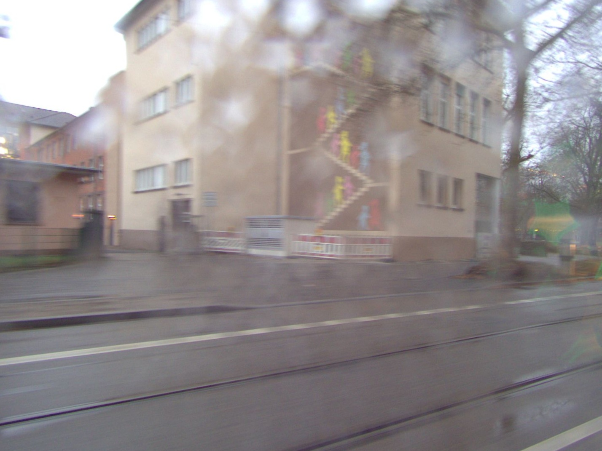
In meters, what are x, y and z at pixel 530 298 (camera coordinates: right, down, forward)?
(5.20, 1.60, 9.69)

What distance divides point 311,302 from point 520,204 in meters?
8.42

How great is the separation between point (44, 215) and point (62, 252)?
3.59 metres

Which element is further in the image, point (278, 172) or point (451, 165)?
point (278, 172)

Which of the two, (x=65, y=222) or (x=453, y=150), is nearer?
(x=65, y=222)

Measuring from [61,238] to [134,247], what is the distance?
29.1ft

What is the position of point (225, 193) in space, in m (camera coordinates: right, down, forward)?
(-3.60, -1.47, 19.69)

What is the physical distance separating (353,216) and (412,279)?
3553 mm

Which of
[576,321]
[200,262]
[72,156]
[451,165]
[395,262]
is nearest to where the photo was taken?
[576,321]

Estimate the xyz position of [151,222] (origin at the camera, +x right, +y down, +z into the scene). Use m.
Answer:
(-8.49, -0.15, 23.23)

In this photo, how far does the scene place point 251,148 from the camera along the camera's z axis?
22.4 m

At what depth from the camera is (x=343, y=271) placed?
57.4 feet

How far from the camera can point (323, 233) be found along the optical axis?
17599 millimetres

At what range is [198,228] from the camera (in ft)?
64.6

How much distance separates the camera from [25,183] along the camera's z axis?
14851mm

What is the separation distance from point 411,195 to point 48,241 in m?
15.3

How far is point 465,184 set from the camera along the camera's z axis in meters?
23.3

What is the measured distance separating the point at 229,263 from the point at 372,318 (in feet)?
23.0

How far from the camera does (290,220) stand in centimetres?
1803

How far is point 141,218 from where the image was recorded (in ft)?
79.3

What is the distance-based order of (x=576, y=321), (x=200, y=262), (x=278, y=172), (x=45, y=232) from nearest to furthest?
(x=576, y=321) < (x=45, y=232) < (x=200, y=262) < (x=278, y=172)

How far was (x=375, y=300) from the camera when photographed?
17.6 m

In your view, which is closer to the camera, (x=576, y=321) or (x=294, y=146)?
(x=576, y=321)
